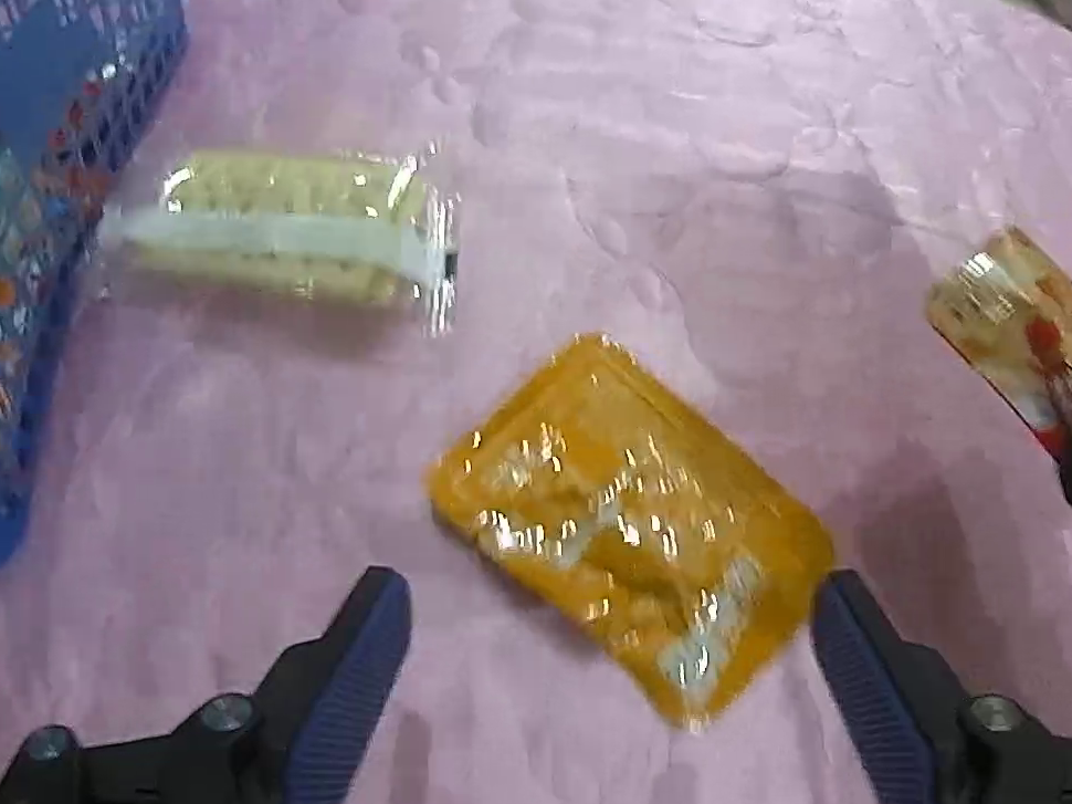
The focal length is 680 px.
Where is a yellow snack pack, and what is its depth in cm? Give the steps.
Pixel: (624, 528)
Endpoints: (499, 405), (782, 653)
Size in pixels = √((782 − 499)² + (653 − 405)²) = 376 px
True size ≈ 9.4 cm
Distance from the camera = focal length × true size ÷ size in pixels = 680 × 9.4 ÷ 376 = 17.0 cm
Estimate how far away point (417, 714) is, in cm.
14.1
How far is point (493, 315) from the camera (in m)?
0.18
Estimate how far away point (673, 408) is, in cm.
17.1
